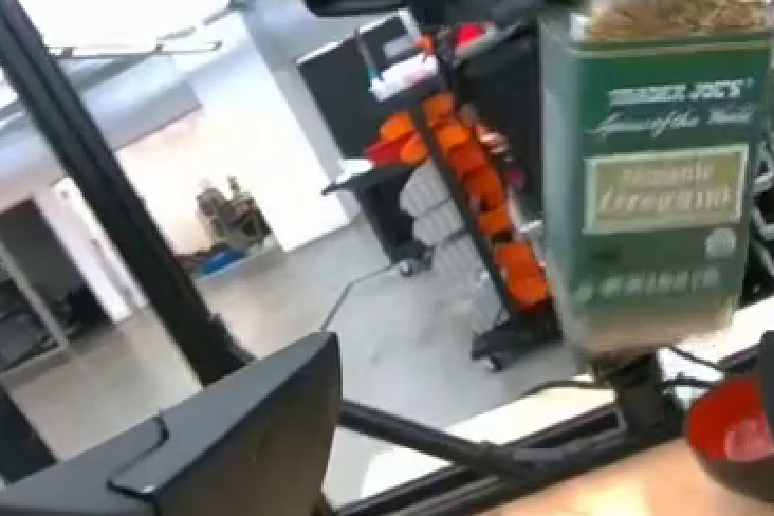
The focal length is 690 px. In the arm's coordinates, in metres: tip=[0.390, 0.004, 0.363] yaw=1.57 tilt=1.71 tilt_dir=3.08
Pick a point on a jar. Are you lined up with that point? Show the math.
Jar: at (660, 132)
Where the gripper would land if lowered vertically: below the image
Offset right in the image ≈ 0.035 m
Offset up in the image ≈ 0.024 m
Image right, in the arm's axes = (cos(yaw), sin(yaw)) = (cos(1.57), sin(1.57)) = (0.001, 1.000)
Image up, in the arm's axes = (-sin(yaw), cos(yaw)) = (-1.000, 0.001)
Move = offset right × image right + offset up × image up = 0.035 × (0.001, 1.000) + 0.024 × (-1.000, 0.001) = (-0.024, 0.035) m
Target = tip + move = (0.390, 0.004) + (-0.024, 0.035) = (0.366, 0.039) m
Length of the move = √((-0.024)² + 0.035²) = 0.042 m
Lined up (within 0.02 m)? 0.042 ≥ 0.02, so no
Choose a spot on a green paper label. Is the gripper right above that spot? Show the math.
Green paper label: at (660, 193)
Where the gripper would land if lowered vertically: below the image
Offset right in the image ≈ 0.031 m
Offset up in the image ≈ 0.026 m
Image right, in the arm's axes = (cos(yaw), sin(yaw)) = (cos(1.57), sin(1.57)) = (0.001, 1.000)
Image up, in the arm's axes = (-sin(yaw), cos(yaw)) = (-1.000, 0.001)
Move = offset right × image right + offset up × image up = 0.031 × (0.001, 1.000) + 0.026 × (-1.000, 0.001) = (-0.026, 0.031) m
Target = tip + move = (0.390, 0.004) + (-0.026, 0.031) = (0.364, 0.035) m
Length of the move = √((-0.026)² + 0.031²) = 0.040 m
Lined up (within 0.02 m)? 0.040 ≥ 0.02, so no
